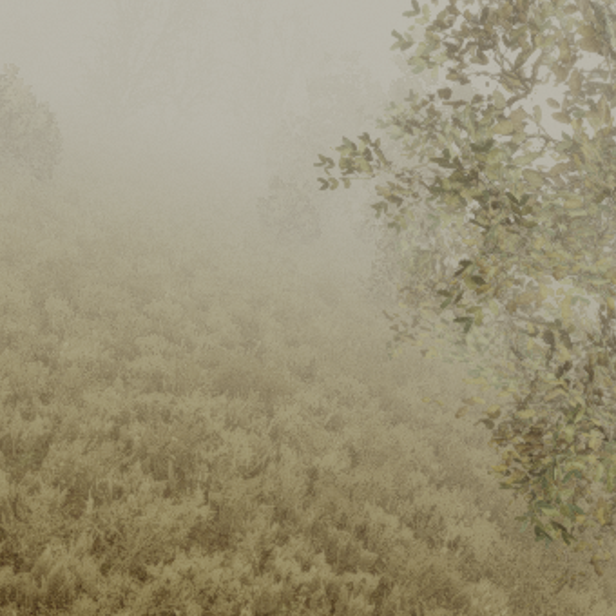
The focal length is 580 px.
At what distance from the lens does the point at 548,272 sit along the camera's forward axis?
8065mm

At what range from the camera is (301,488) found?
6.20 metres

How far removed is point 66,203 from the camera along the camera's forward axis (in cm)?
1299

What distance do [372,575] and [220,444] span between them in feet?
6.78

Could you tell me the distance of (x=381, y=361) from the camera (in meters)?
10.6

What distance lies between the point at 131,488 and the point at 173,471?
464 millimetres

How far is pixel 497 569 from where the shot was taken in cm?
617

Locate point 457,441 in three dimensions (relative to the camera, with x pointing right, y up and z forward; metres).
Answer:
(2.10, -1.89, 8.45)

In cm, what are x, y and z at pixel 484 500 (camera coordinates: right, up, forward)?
(218, -241, 746)

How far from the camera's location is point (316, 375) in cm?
959

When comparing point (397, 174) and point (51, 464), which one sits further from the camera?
point (397, 174)

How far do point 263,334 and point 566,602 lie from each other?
621 cm

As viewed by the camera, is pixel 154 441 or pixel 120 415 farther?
pixel 120 415

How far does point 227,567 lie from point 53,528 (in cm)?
137

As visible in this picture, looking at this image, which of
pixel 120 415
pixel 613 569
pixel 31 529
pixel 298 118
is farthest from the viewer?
pixel 298 118

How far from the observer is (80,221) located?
1286cm

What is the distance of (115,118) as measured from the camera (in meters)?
33.0

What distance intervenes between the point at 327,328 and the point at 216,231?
7.17m

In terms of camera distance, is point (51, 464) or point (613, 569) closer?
point (51, 464)

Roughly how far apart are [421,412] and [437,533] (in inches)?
107

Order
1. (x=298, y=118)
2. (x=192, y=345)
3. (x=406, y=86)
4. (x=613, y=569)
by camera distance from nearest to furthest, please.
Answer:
(x=613, y=569) < (x=192, y=345) < (x=406, y=86) < (x=298, y=118)

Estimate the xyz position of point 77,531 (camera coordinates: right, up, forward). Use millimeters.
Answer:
(-1985, -1912, 4852)
